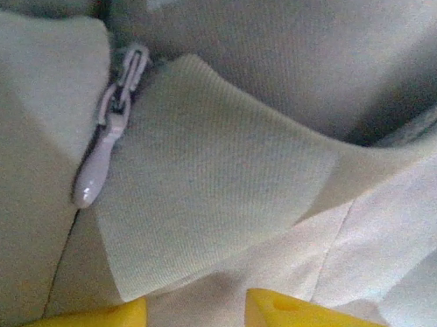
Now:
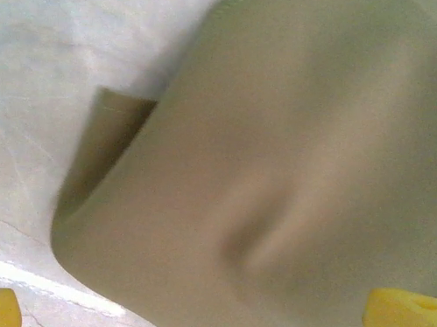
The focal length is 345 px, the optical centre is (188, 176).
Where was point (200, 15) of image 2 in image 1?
out of view
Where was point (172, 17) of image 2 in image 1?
out of view
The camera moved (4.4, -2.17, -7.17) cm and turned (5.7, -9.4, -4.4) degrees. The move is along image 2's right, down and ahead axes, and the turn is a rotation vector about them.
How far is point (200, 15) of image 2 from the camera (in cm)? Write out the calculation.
In image 1: out of view, so can't triangulate
Depth by eye ~ 13.5 cm
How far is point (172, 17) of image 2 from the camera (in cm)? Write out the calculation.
In image 1: out of view, so can't triangulate
Depth by eye ~ 13.1 cm
